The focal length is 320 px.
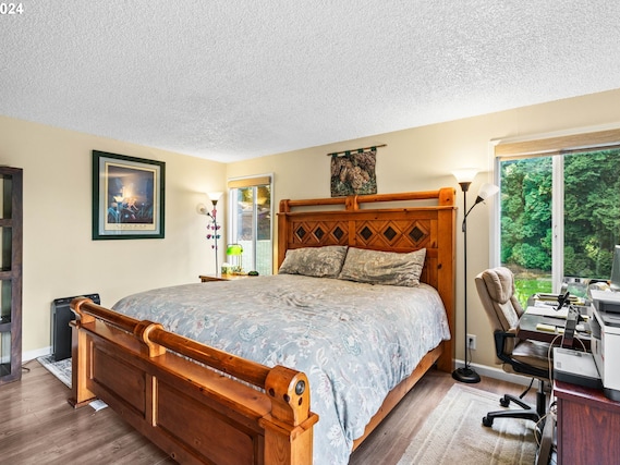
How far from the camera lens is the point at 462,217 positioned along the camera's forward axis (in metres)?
3.16

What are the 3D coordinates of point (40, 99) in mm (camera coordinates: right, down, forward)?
(-2288, -1135, 2857)

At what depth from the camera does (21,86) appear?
2598mm

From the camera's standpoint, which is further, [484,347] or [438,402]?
[484,347]

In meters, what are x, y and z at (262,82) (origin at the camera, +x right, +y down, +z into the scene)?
(-0.36, -1.13, 2.45)

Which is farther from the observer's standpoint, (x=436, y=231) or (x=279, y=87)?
(x=436, y=231)

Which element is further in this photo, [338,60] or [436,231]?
[436,231]

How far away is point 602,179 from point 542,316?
1.54 meters

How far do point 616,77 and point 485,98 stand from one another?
2.79 ft

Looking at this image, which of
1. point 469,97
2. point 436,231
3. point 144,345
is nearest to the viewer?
point 144,345

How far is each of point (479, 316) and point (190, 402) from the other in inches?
103

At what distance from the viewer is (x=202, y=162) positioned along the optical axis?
5.04 metres

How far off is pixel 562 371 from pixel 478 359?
1.99 metres

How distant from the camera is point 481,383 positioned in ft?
9.16

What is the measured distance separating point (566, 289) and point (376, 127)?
225 cm

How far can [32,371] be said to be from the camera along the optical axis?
314 centimetres

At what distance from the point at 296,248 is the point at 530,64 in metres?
3.05

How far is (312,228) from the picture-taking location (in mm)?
4189

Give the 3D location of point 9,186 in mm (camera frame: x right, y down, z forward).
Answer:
(-2780, -425, 3118)

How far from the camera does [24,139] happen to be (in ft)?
11.2

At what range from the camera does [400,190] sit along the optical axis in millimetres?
3554

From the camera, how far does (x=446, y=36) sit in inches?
71.8

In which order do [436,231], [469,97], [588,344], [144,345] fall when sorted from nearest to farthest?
[588,344], [144,345], [469,97], [436,231]
